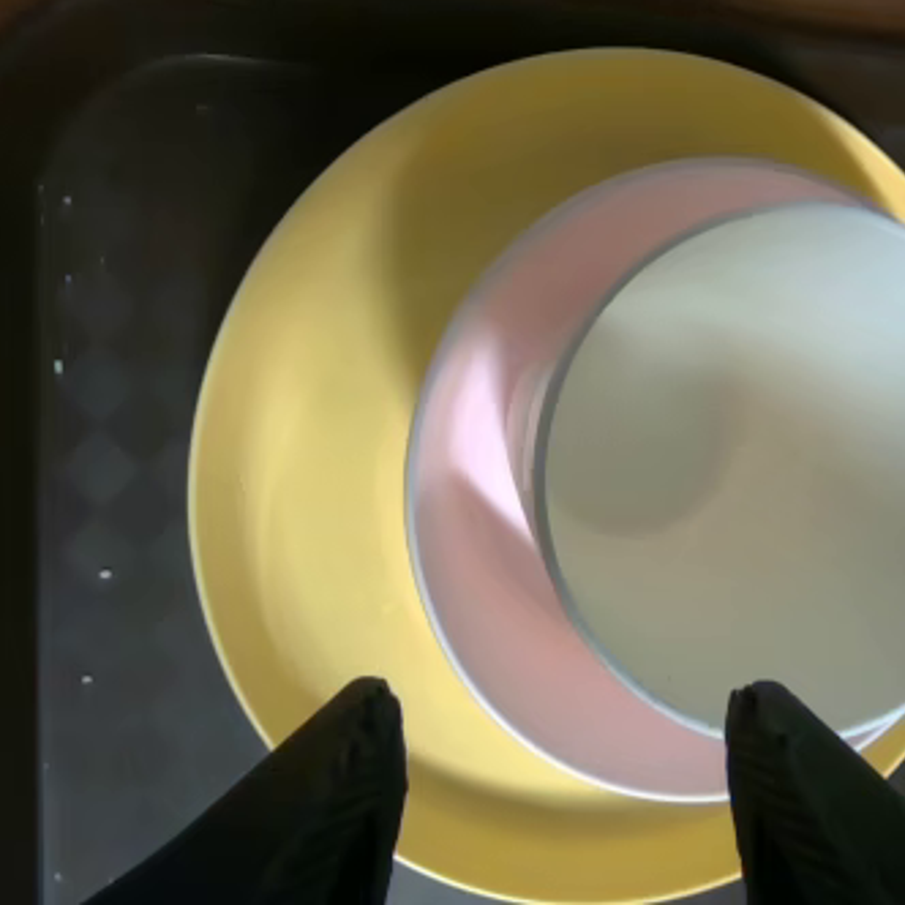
If you counted objects on each side of the photo's vertical midline, which side's count, left or right, would include the black tray at <164, 99>?

left

Is a small leftward camera yaw a good way to centre the black tray at <164, 99>?

yes

